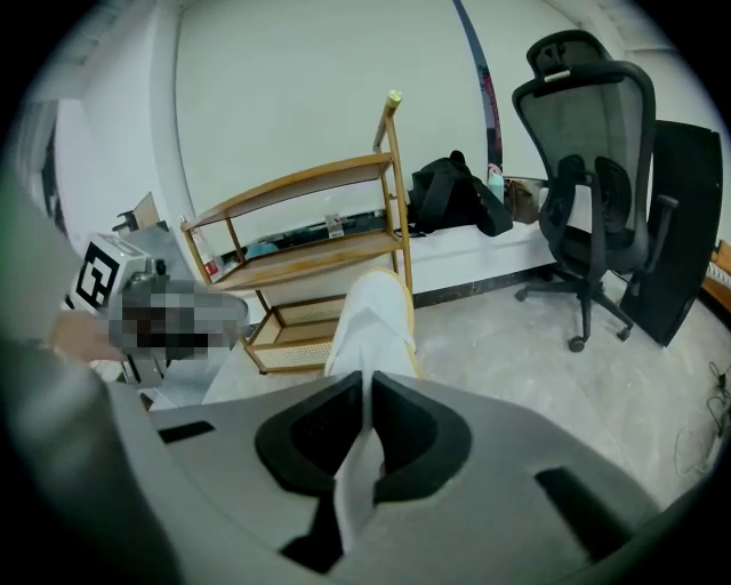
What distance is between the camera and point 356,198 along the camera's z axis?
0.814 meters

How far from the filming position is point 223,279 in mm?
519

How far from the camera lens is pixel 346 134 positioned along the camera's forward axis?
654mm

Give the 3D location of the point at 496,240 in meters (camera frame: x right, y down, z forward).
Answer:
(0.644, -0.227, 0.725)

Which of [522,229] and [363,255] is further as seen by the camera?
[522,229]

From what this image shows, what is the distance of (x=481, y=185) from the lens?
22.43 inches

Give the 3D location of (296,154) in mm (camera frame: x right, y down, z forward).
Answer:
(-345, -635, 673)

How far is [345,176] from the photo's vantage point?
445mm

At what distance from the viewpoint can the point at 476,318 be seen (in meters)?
0.757

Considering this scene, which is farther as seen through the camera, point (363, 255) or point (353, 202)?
point (353, 202)

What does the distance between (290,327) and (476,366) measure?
35.47 inches

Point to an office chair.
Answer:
(593,171)

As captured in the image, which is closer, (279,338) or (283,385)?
(283,385)

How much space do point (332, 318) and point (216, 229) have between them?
83.2 centimetres

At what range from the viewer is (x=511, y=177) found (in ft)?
2.398

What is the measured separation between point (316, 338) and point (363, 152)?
2.816 feet

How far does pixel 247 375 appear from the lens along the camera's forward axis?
68.5 cm

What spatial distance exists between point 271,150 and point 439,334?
3.917 ft
